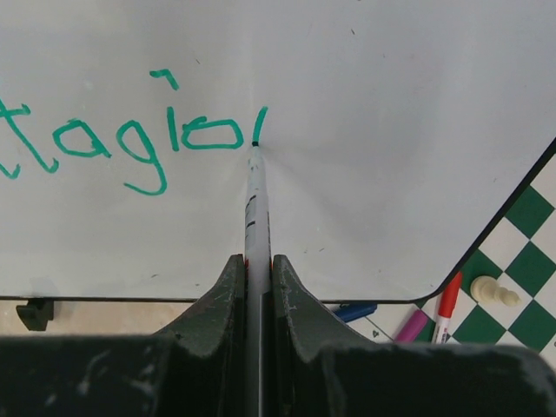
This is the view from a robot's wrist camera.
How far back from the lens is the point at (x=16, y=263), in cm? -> Approx. 25.3 centimetres
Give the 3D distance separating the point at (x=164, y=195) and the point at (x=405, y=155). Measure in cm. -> Approx. 12.8 centimetres
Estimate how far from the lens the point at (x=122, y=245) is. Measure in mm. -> Approx. 241 millimetres
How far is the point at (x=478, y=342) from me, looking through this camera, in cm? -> Approx. 33.1 centimetres
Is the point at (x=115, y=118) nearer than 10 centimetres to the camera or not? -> No
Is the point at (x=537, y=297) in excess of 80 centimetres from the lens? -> No
